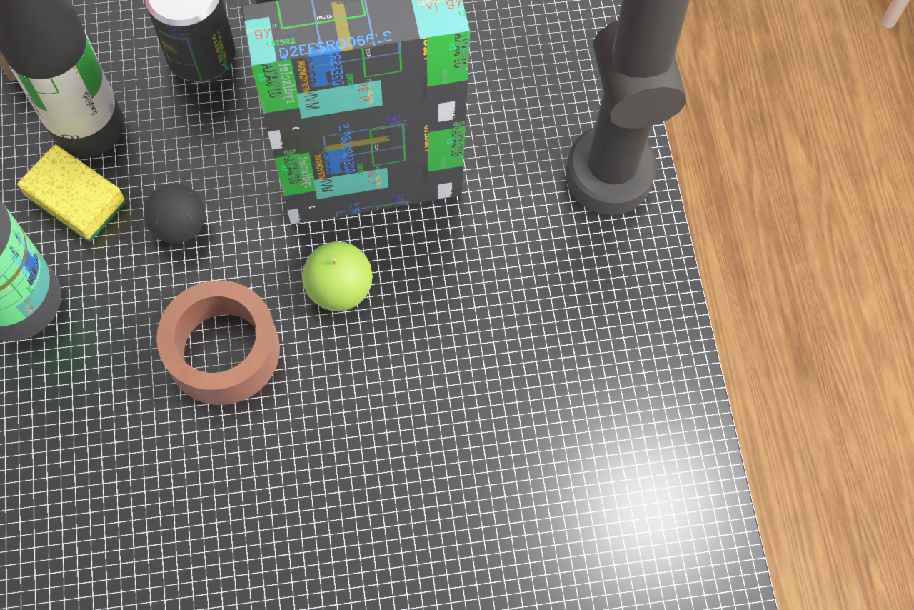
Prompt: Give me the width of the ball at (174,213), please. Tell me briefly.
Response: The ball at (174,213) measures 5.7 centimetres across.

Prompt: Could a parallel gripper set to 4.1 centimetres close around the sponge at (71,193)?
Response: No

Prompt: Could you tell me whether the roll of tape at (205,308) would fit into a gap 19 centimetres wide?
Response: Yes

